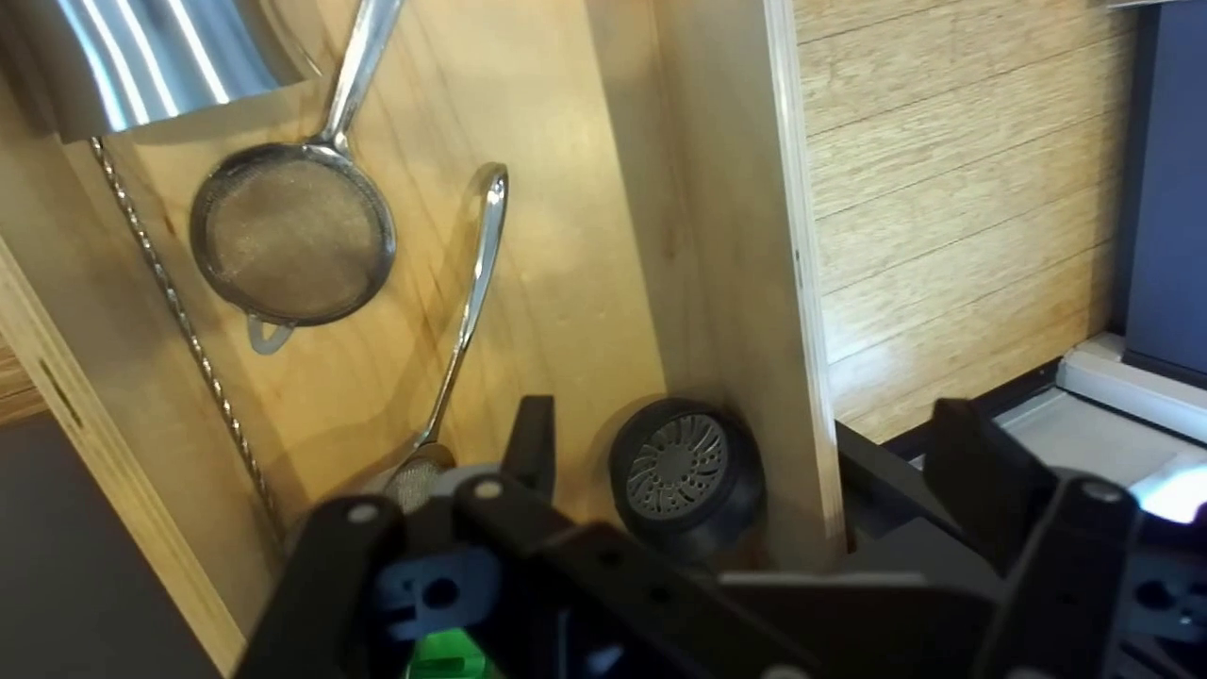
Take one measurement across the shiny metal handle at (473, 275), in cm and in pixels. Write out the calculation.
Actual size: about 13.6 cm
Endpoints: (435, 439), (500, 164)
Apparent size = sqrt((500 - 435)^2 + (439 - 164)^2) = 283 px
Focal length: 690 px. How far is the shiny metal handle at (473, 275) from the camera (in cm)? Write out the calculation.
Depth = focal length * actual size / apparent size = 690 * 13.6 / 283 = 33.2 cm
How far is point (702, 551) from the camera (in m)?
0.394
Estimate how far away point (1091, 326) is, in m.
1.424
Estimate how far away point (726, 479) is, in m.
0.400
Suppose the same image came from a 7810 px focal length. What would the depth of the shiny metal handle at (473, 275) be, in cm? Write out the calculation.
Depth = focal length * actual size / apparent size = 7810 * 13.6 / 283 = 375.3 cm
